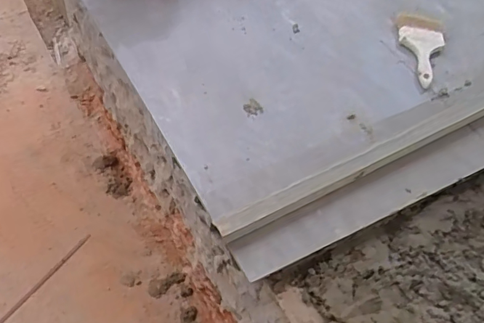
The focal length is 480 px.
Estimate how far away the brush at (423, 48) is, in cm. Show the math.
Edge pixels: (398, 15), (432, 81)
Real size across the line of sight ≈ 17.5 cm
Size in the image = sqrt((432 - 398)^2 + (81 - 15)^2) = 74 px
Distance from the camera = focal length * real size / size in the image = 480 * 17.5 / 74 = 113.5 cm
